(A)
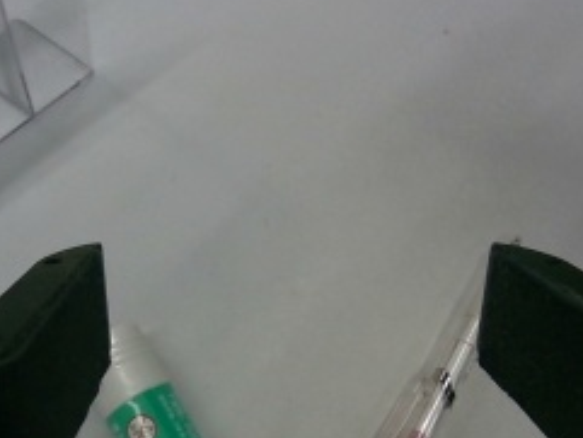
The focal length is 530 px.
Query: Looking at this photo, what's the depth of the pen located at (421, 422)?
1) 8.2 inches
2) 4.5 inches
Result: 1)
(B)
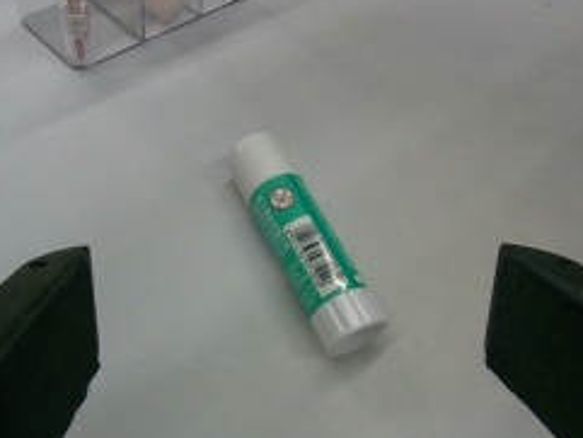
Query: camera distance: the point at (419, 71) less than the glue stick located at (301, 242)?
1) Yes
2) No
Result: 2)
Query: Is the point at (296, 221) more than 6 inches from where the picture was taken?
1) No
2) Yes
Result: 2)
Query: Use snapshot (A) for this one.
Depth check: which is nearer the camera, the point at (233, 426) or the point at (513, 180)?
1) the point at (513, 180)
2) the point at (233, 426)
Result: 2)
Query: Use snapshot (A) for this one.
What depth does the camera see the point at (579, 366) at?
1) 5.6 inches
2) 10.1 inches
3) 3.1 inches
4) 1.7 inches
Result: 3)
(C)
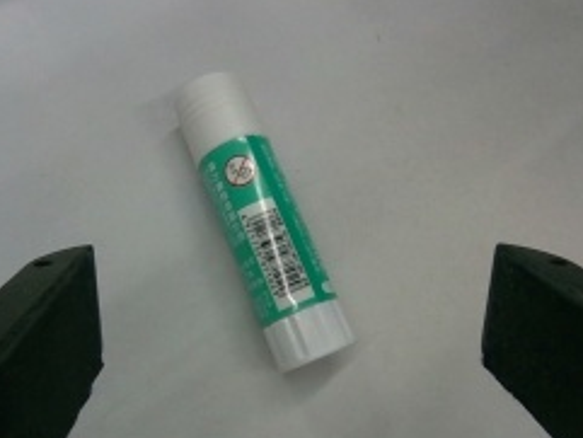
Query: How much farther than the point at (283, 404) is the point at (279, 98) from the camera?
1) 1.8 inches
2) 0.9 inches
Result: 1)
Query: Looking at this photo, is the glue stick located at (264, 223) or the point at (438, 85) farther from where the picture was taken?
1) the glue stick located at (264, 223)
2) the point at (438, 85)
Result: 2)
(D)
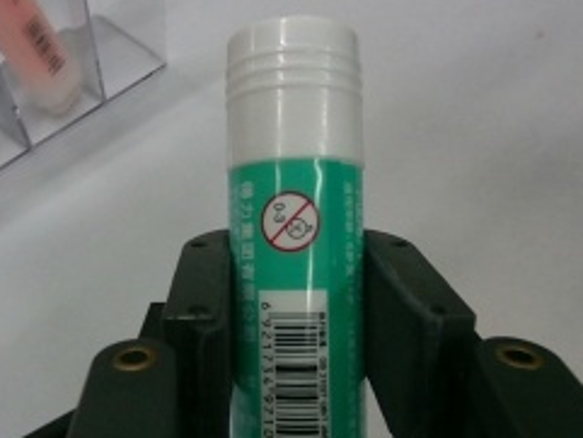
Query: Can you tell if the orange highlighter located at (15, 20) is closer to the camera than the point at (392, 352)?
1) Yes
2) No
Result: 2)
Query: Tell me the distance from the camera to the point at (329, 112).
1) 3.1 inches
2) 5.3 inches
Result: 1)
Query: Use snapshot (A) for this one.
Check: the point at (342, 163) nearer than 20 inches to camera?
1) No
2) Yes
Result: 2)
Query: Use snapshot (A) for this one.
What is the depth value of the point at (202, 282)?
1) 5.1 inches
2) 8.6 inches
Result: 2)
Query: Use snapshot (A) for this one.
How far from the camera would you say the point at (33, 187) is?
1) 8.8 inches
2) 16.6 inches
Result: 1)
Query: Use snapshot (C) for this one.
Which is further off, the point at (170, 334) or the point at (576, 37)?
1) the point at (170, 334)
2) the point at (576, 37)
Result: 2)
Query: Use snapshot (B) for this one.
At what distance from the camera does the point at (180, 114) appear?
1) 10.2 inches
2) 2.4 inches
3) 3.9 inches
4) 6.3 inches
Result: 1)
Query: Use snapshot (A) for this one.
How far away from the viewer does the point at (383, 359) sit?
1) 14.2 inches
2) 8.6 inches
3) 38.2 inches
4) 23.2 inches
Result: 2)
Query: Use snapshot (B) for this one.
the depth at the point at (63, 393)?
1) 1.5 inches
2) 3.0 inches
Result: 2)
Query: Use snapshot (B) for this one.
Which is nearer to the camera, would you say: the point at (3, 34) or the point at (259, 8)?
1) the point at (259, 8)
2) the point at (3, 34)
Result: 2)
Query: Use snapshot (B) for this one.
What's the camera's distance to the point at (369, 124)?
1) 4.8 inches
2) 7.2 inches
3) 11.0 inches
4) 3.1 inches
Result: 3)
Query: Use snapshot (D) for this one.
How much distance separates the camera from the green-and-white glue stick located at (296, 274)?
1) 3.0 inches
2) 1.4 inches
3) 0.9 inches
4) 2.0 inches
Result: 1)
